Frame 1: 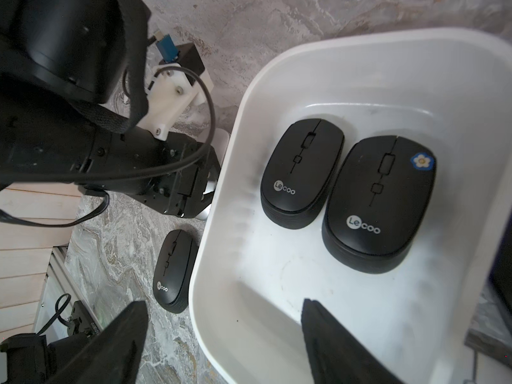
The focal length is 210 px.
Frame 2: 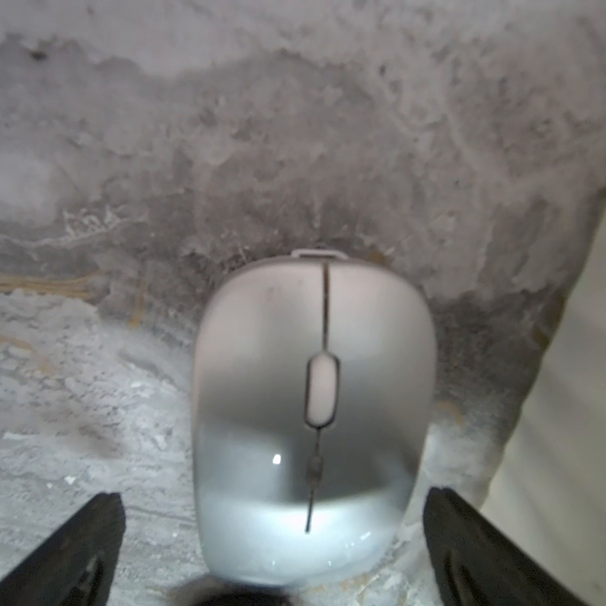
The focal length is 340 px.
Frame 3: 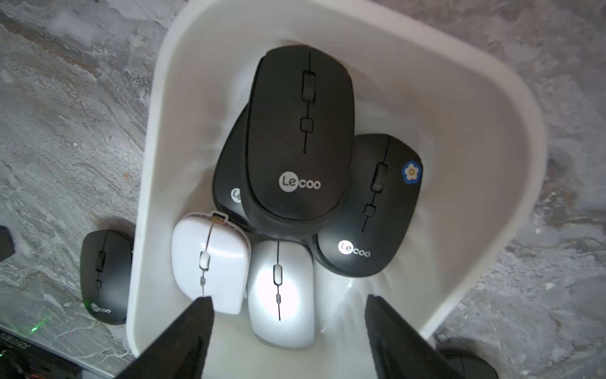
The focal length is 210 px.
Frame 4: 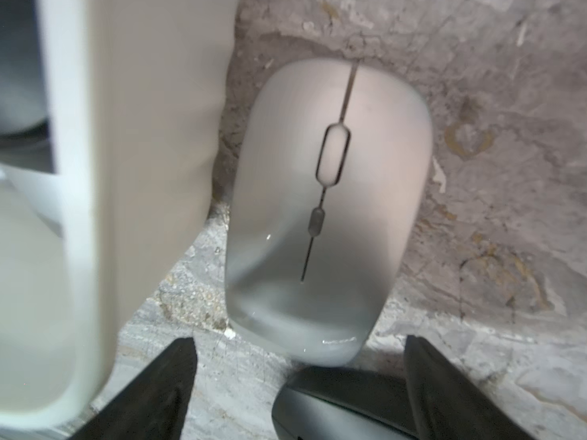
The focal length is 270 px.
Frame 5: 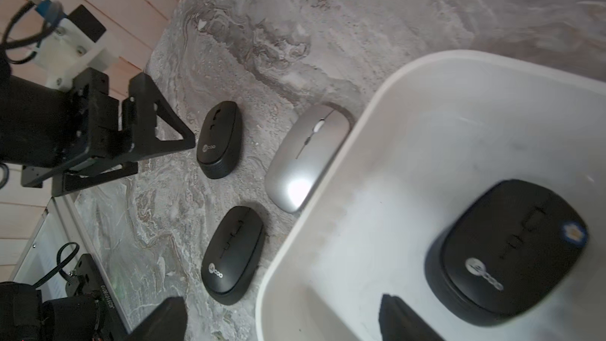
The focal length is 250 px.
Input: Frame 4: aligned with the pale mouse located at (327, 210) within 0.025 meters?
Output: no
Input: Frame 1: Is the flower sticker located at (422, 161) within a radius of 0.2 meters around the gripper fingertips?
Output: yes
